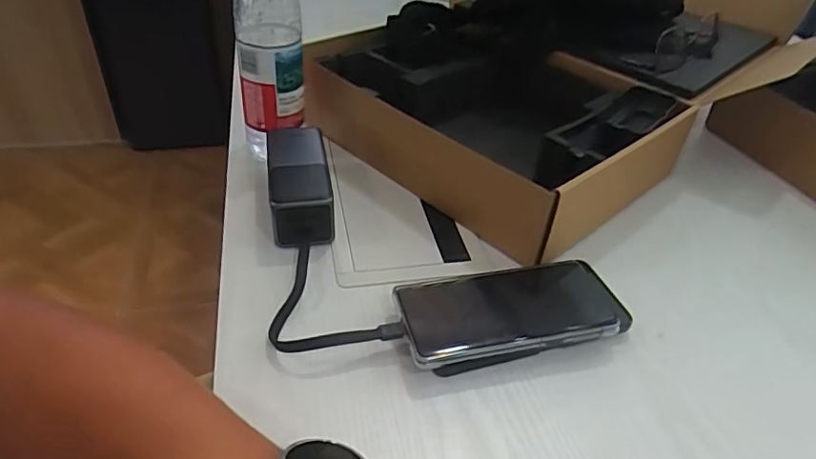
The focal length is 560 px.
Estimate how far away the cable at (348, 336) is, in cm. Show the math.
Edge pixels: (268, 330), (405, 330)
Real size ≈ 10.8 cm
Size in pixels = 405 - 268 = 137 px
Depth = focal length · real size / size in pixels = 560 · 10.8 / 137 = 44.1 cm
